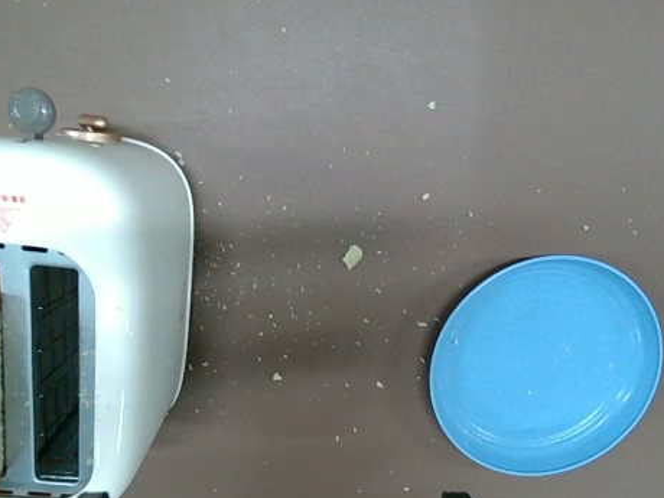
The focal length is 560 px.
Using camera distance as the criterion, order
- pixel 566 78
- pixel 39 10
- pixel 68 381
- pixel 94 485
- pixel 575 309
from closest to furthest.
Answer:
pixel 94 485 < pixel 68 381 < pixel 39 10 < pixel 566 78 < pixel 575 309

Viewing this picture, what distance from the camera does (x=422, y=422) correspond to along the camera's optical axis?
0.492 metres

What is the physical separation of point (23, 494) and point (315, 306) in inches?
9.71

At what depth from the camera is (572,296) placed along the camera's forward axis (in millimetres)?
472

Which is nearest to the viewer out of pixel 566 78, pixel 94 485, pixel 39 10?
pixel 94 485

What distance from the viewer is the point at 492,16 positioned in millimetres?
433

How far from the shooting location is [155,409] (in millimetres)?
358

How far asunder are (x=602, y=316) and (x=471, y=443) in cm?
15.6

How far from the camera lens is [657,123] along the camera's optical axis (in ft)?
1.499

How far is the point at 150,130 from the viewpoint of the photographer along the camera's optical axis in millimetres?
429

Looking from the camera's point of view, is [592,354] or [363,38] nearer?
[363,38]

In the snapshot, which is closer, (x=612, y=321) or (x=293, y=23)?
(x=293, y=23)

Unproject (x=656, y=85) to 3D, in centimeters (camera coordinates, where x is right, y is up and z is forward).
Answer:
(25.2, 12.6, 45.1)

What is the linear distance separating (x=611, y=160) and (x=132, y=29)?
38.3cm

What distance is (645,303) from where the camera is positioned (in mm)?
462

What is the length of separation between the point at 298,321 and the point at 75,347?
0.177 metres

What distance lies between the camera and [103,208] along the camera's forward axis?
0.927ft

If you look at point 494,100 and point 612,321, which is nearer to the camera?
point 494,100

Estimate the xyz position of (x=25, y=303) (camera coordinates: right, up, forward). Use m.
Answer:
(-0.163, -0.029, 0.289)

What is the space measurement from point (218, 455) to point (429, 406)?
0.193 meters

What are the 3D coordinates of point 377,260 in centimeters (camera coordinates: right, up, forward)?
(3.7, -1.0, 46.1)

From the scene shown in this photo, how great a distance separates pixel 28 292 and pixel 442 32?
1.105 ft

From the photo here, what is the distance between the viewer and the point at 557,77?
44.5 cm
